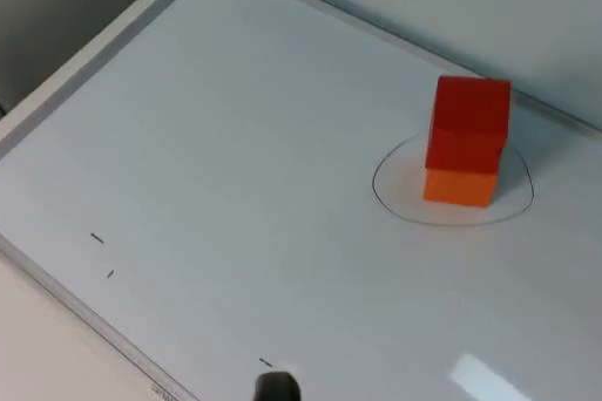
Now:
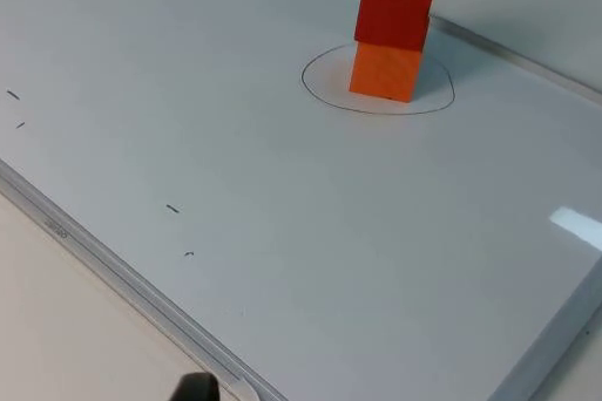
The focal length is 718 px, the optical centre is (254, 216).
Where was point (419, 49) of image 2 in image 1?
[494, 172]
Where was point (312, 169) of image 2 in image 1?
[395, 303]
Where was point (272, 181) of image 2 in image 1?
[357, 321]
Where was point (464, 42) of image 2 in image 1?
[539, 117]
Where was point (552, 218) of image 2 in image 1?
out of view
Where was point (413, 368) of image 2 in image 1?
out of view
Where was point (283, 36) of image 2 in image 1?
[348, 130]
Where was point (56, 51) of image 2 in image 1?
[128, 174]
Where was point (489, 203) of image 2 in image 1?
[578, 332]
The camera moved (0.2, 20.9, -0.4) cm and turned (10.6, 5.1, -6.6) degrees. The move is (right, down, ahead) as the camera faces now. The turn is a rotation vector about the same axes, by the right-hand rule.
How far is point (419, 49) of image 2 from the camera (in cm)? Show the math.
In image 1: (494, 172)
Lens distortion: small
Without the rotation = (494, 172) rotated by (-10.6, -5.1, 6.6) degrees = (422, 328)
Disparity in y = 328 - 49 = 279 px
Pixels from centre = 328 - 216 = 112 px
Depth = (focal length * move down - pixels from centre * move ahead) / disparity = (718 * 20.9 - 112 * (-0.4)) / 279 = (15006.2 - (-44.8)) / 279 = 15051 / 279 = 53.9 cm
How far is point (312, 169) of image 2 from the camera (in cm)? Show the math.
In image 1: (395, 303)
Lens distortion: small
Without the rotation = (395, 303) rotated by (-10.6, -5.1, 6.6) degrees = (315, 453)
Disparity in y = 453 - 169 = 284 px
Pixels from centre = 453 - 216 = 237 px
Depth = (focal length * move down - pixels from centre * move ahead) / disparity = (718 * 20.9 - 237 * (-0.4)) / 284 = (15006.2 - (-94.8)) / 284 = 15101 / 284 = 53.2 cm
